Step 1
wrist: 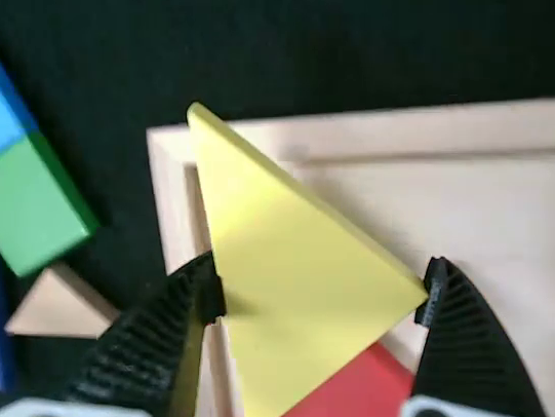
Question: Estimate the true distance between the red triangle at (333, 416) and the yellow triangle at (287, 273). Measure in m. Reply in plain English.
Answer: From the red triangle at (333, 416) to the yellow triangle at (287, 273) it is 0.061 meters.

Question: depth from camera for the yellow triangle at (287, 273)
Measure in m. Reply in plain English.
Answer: The range from the camera to the yellow triangle at (287, 273) is 0.118 meters.

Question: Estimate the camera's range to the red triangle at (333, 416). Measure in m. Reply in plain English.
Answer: The depth of the red triangle at (333, 416) is 0.150 meters.

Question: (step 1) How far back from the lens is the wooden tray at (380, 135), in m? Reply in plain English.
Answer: The wooden tray at (380, 135) lies at roughly 0.125 meters from the camera.

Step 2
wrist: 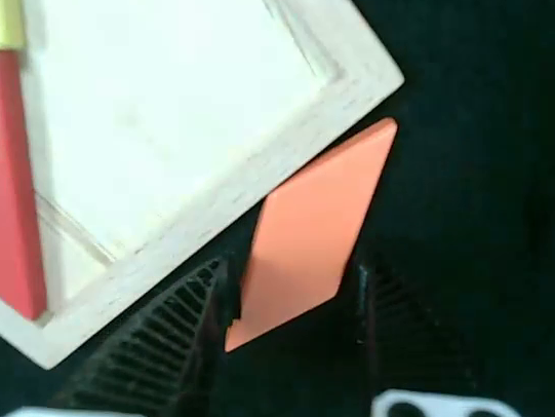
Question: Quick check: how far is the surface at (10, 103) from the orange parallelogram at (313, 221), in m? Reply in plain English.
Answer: The distance separating the surface at (10, 103) and the orange parallelogram at (313, 221) is roughly 0.079 meters.

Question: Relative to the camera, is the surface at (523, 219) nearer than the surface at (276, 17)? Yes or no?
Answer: no

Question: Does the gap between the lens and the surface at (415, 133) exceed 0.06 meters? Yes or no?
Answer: yes

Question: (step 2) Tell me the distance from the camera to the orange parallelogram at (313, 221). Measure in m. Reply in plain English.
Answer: The orange parallelogram at (313, 221) has a depth from the camera of 0.127 meters.

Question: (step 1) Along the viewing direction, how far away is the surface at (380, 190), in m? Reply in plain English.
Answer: Seen from the camera, the surface at (380, 190) lies at a depth of 0.131 meters.

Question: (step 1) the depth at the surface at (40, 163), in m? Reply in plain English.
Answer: The estimated depth of the surface at (40, 163) from the camera is 0.146 meters.

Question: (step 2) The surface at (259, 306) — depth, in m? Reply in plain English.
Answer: From where the picture was taken, the surface at (259, 306) is about 0.136 meters away.

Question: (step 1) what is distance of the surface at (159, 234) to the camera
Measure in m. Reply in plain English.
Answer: Seen from the camera, the surface at (159, 234) lies at a depth of 0.153 meters.

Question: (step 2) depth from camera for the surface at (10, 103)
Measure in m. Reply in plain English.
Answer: From the lens, the surface at (10, 103) is about 0.108 meters away.

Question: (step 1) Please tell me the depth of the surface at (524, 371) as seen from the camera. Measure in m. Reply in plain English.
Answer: The distance from the camera to the surface at (524, 371) is 0.087 meters.

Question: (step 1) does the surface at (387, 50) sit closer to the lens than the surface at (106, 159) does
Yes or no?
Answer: yes

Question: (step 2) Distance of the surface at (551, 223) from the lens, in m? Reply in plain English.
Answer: The scene depth at the surface at (551, 223) is 0.135 meters.

